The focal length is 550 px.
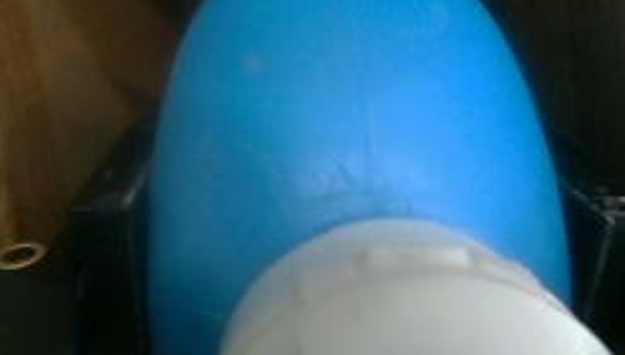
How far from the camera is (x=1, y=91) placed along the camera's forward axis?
7.6cm

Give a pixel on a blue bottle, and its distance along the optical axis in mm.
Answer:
(354, 84), 75 mm

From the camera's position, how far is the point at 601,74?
0.09 meters

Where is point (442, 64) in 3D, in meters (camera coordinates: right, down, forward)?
(0.019, -0.016, 0.079)

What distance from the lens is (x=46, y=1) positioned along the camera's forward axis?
0.313ft

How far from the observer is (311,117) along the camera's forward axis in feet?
0.24

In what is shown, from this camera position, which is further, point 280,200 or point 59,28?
point 59,28

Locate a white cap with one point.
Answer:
[417,348]

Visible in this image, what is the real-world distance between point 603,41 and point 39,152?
90mm

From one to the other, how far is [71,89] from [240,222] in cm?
5.1

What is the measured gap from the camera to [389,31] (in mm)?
79

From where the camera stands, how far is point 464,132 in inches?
3.02

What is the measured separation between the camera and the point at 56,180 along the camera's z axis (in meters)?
0.08

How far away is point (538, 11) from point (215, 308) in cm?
7.5

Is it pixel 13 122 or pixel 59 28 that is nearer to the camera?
pixel 13 122

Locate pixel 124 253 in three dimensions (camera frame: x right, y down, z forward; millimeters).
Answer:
(-26, 10, 76)

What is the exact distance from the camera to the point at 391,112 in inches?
2.95

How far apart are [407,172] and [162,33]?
0.424 ft
